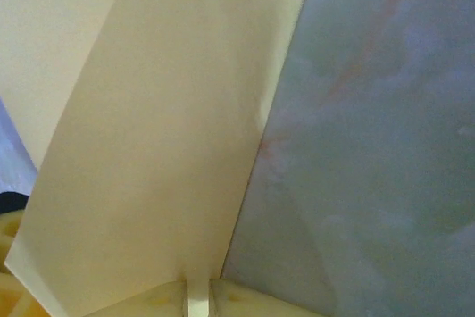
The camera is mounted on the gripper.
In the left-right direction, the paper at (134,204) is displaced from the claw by 1.6 cm left.
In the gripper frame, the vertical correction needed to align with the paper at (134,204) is 2.5 cm up.
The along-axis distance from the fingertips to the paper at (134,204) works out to 0.7 cm.
